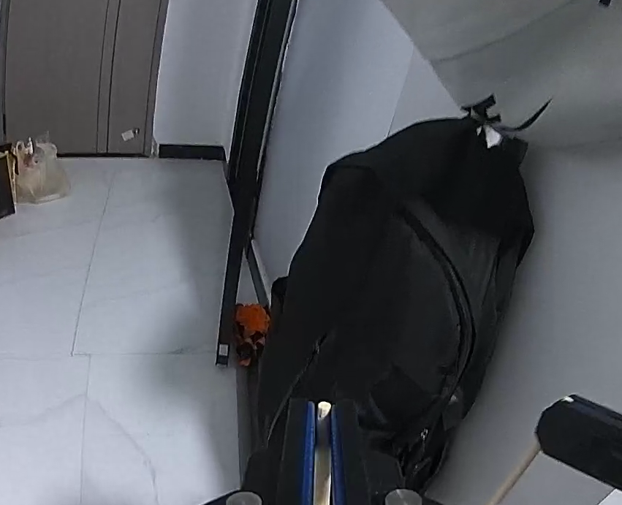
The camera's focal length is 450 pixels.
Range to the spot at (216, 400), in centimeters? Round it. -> Looks like 97 centimeters.
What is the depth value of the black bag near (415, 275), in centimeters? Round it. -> Roughly 32 centimeters.
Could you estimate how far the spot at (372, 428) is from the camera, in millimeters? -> 366 millimeters.
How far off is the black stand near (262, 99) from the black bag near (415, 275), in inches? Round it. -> The distance is about 21 inches.
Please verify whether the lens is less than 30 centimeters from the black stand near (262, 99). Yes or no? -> no
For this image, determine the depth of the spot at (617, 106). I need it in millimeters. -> Its depth is about 209 millimeters.
